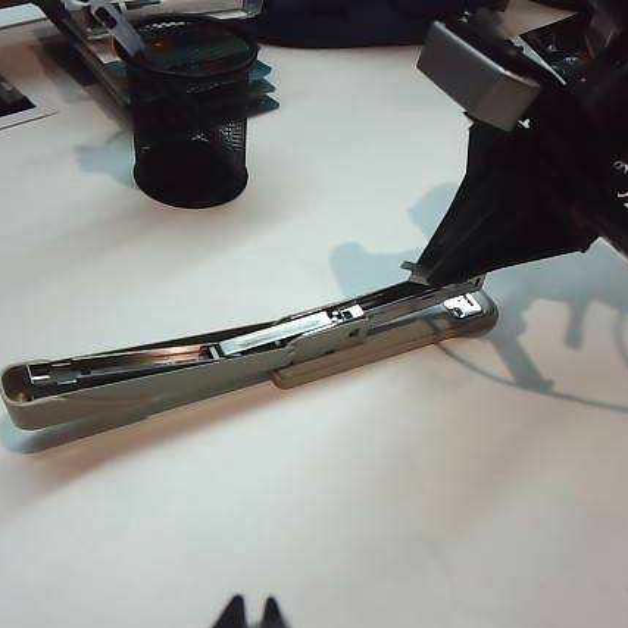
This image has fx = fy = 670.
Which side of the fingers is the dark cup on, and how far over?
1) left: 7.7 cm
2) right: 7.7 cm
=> 1
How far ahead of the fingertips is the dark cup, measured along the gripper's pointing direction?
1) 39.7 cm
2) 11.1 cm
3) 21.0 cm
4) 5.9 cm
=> 1
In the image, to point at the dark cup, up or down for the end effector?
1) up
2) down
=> 1
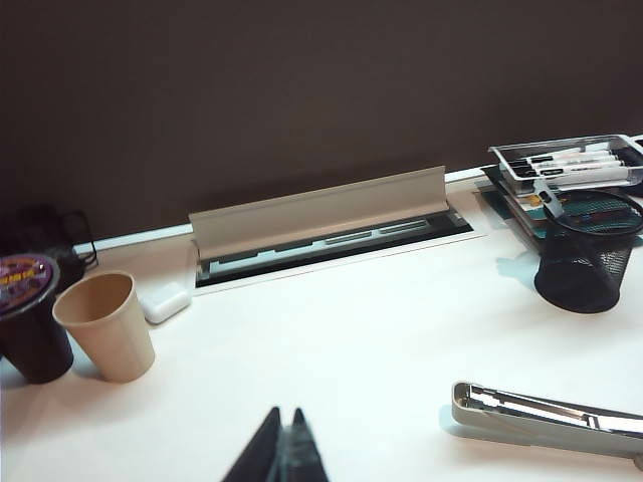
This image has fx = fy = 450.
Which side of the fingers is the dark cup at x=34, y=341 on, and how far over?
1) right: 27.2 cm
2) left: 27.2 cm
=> 2
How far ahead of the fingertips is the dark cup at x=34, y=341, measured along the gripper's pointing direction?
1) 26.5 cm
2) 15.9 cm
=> 1
